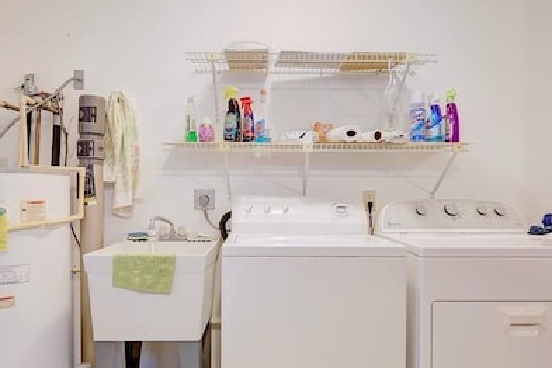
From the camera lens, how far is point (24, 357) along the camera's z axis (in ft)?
4.67

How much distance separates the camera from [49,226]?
1509mm

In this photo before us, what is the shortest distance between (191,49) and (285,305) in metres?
1.39

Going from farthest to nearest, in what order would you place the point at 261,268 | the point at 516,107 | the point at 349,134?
the point at 516,107
the point at 349,134
the point at 261,268

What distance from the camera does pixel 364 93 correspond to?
6.83 ft

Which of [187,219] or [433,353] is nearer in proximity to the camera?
[433,353]

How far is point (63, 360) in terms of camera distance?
1573 millimetres

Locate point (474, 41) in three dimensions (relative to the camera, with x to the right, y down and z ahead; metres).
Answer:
(1.02, -0.74, 2.11)

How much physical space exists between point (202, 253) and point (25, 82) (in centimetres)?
126

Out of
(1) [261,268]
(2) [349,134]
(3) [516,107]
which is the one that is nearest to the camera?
(1) [261,268]

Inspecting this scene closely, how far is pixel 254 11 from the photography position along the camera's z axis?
2.05 metres

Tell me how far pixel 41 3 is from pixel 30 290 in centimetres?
145

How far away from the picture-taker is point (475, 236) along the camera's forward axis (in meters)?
1.70

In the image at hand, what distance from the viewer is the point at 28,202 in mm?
1430

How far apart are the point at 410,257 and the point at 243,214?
0.76 meters

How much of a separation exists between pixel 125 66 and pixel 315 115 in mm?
1006

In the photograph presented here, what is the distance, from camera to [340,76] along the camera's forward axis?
6.78 feet

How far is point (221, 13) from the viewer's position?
204 cm

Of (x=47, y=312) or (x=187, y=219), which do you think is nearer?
(x=47, y=312)

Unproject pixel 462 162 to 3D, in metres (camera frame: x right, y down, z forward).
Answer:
(0.98, -0.11, 2.11)

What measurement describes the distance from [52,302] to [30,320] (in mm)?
99

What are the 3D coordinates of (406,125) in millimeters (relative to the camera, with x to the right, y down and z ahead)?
(676, -301, 2090)
